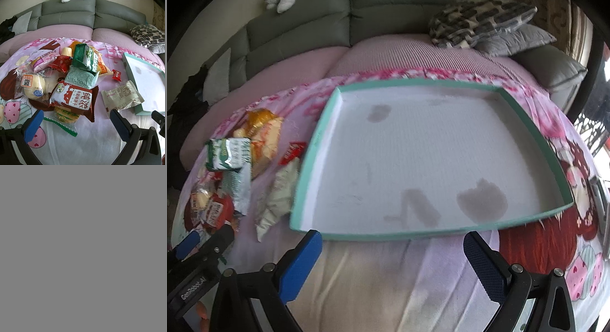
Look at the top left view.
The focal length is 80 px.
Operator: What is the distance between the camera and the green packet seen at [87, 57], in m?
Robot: Measured from the camera, the green packet seen at [87, 57] is 0.128m away.
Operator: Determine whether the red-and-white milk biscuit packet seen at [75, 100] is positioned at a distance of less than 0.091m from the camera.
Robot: nope
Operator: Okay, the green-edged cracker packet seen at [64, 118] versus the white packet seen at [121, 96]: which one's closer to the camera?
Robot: Of the green-edged cracker packet seen at [64, 118] and the white packet seen at [121, 96], the camera is closer to the green-edged cracker packet.
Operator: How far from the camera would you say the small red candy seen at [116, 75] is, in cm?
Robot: The estimated depth of the small red candy seen at [116, 75] from the camera is 19.7cm.
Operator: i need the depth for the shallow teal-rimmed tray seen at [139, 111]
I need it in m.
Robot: The z-distance from the camera to the shallow teal-rimmed tray seen at [139, 111] is 0.130m.
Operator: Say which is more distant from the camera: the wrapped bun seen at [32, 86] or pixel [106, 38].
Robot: In terms of distance to the camera, between the wrapped bun seen at [32, 86] and pixel [106, 38] the larger belongs to pixel [106, 38].
